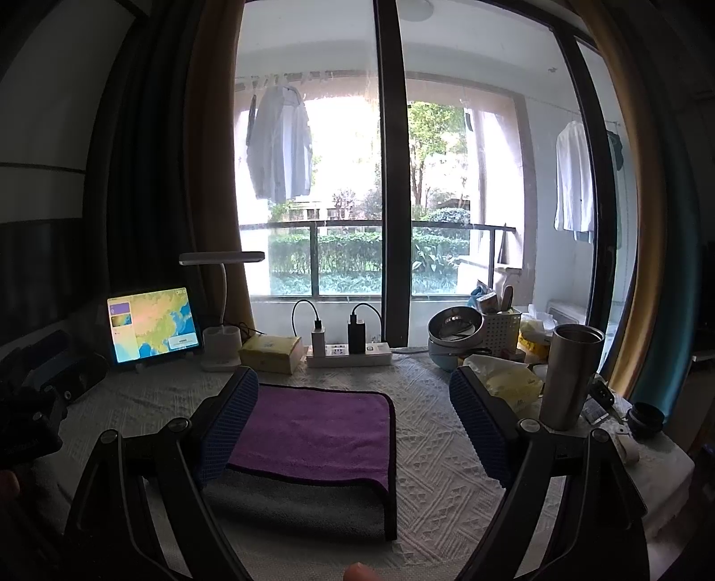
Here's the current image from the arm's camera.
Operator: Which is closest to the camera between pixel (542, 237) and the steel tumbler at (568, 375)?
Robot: The nearer one is the steel tumbler at (568, 375).
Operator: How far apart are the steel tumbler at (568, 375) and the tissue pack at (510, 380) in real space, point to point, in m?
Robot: Looks like 0.108 m.
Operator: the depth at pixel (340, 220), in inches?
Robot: It's roughly 30.3 in from the lens.
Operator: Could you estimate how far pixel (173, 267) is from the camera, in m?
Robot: Its depth is about 0.616 m.
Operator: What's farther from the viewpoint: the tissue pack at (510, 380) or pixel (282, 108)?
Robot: I think pixel (282, 108).
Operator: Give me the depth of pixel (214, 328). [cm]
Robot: I'd say 60.1 cm.
